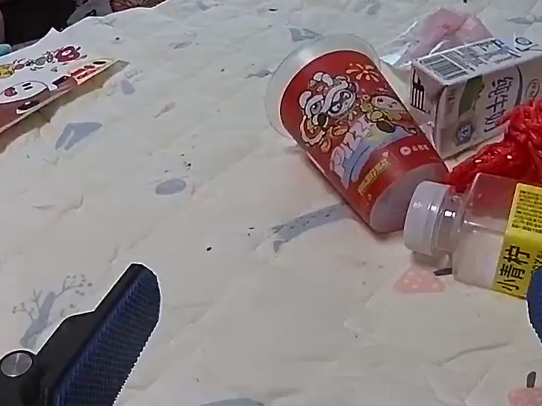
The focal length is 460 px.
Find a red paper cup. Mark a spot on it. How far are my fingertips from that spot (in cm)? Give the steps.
Where the fingertips would meet: at (337, 258), depth ~ 13.1 cm
Red paper cup: at (330, 98), depth ~ 27.6 cm
Ahead = object depth - fingertip depth = 27.6 - 13.1 = 14.5 cm
Right of the fingertips ~ -0.5 cm
Down from the fingertips ~ -5.9 cm
Distance = sqrt(ahead**2 + right**2 + down**2) = sqrt(14.5**2 + (-0.5)**2 + (-5.9)**2) = 15.7 cm
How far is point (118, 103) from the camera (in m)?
0.430
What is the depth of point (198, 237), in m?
0.279
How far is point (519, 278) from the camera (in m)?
0.215
